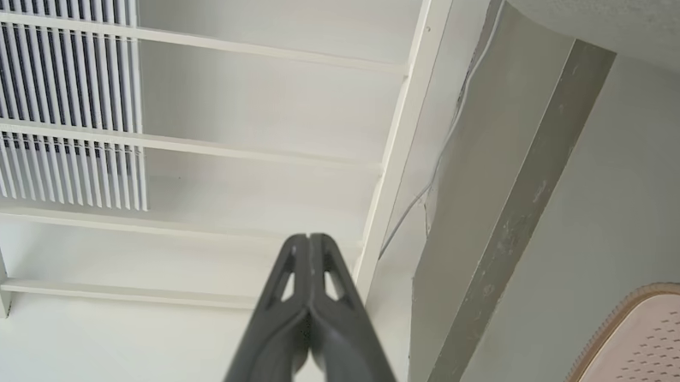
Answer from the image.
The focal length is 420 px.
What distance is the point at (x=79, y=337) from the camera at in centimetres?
Approx. 89.5 cm.
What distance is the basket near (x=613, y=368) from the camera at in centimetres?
Approx. 44.0 cm.
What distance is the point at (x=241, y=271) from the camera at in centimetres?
Approx. 102.5 cm.
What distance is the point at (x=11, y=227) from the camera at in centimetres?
Approx. 92.0 cm.
